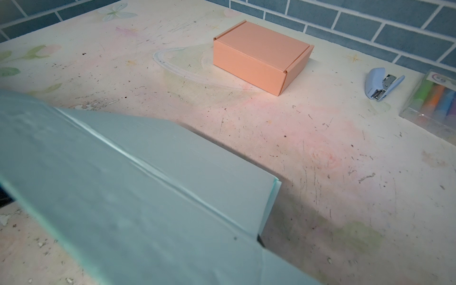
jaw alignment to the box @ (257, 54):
47 millimeters to the right and 100 millimeters up
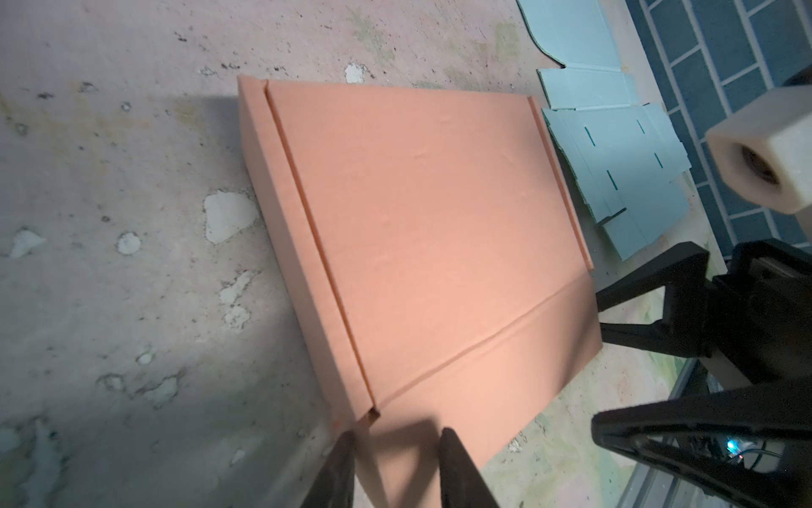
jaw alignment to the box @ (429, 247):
15 millimeters to the right and 48 millimeters up
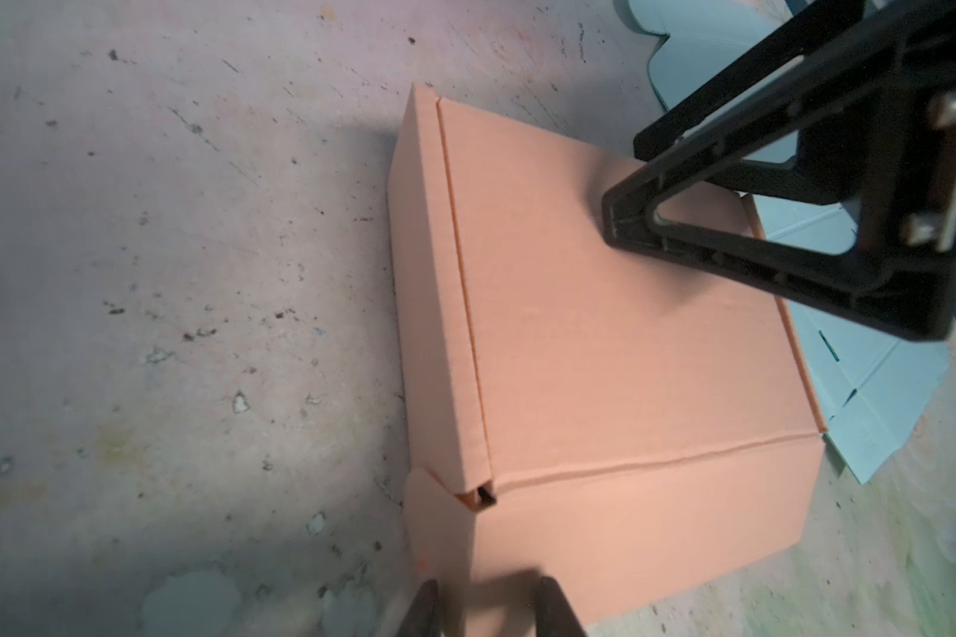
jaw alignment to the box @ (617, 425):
36 millimeters to the right and 28 millimeters up
